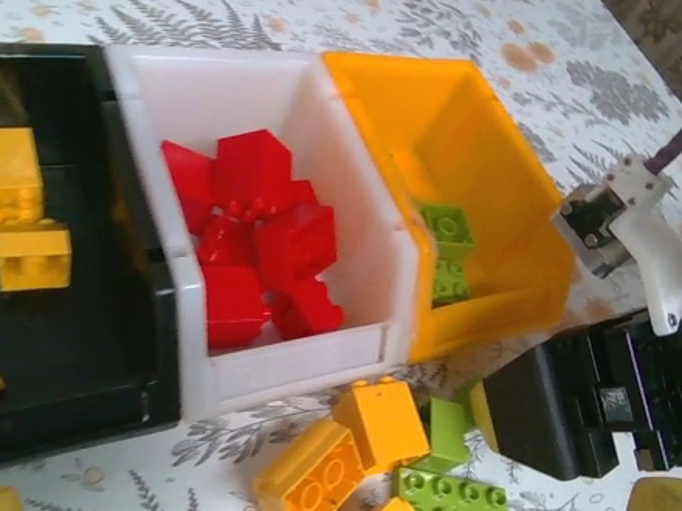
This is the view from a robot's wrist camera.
From the viewpoint of this photo, the spot at column 107, row 24 is 41.8 cm away.
Measured point to point, the spot at column 107, row 24 and the spot at column 120, row 251 are 22.1 cm apart.
Of the spot at column 103, row 386 and the spot at column 326, row 121, nearest the camera position is the spot at column 103, row 386.
